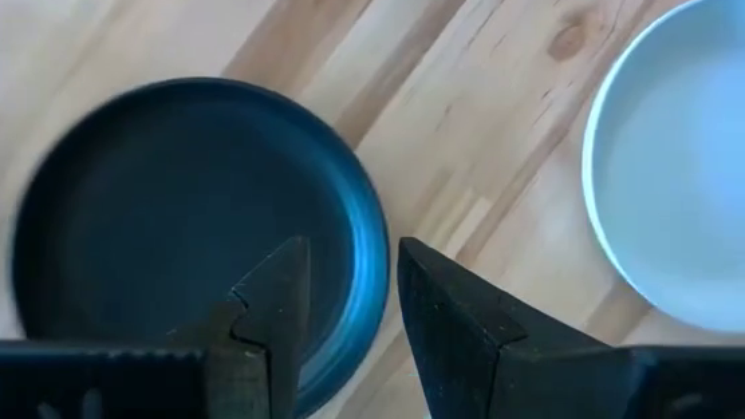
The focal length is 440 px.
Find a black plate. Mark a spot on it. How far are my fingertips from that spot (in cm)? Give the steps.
Where the fingertips would meet: pixel (359, 257), depth ≈ 11.0 cm
Black plate: pixel (201, 170), depth ≈ 24.5 cm
Forward = object depth - fingertip depth = 24.5 - 11.0 = 13.5 cm
Right of the fingertips ≈ -7.6 cm
Down from the fingertips ≈ -2.5 cm
Straight-line distance = √(forward² + right² + down²) = √(13.5² + (-7.6)² + (-2.5)²) = 15.7 cm
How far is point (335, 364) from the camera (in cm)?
24.0
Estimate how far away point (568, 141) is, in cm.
26.7
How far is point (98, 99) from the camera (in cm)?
24.6
